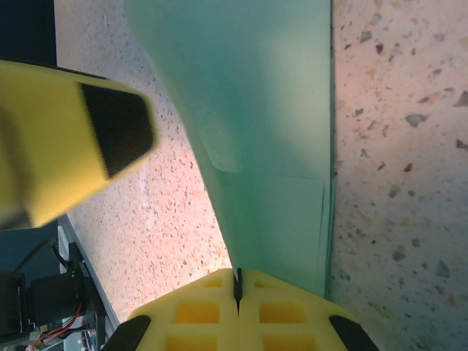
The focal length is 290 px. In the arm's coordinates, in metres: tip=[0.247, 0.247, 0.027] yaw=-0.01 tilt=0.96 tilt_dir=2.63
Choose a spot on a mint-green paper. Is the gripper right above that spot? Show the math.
Mint-green paper: at (243, 66)
Spot straight below the gripper: (281, 269)
Error right in the image ≈ -0.017 m
Error up in the image ≈ 0.078 m
Image right, in the arm's axes = (cos(yaw), sin(yaw)) = (cos(-0.01), sin(-0.01)) = (1.000, -0.010)
Image up, in the arm's axes = (-sin(yaw), cos(yaw)) = (0.010, 1.000)
Move = error right · image right + error up · image up = -0.017 · (1.000, -0.010) + 0.078 · (0.010, 1.000) = (-0.016, 0.078) m
Goal = tip + move = (0.247, 0.247) + (-0.016, 0.078) = (0.231, 0.325) m
Distance to move = √((-0.016)² + 0.078²) = 0.080 m
Lined up (within 0.02 m)? 0.080 ≥ 0.02, so no
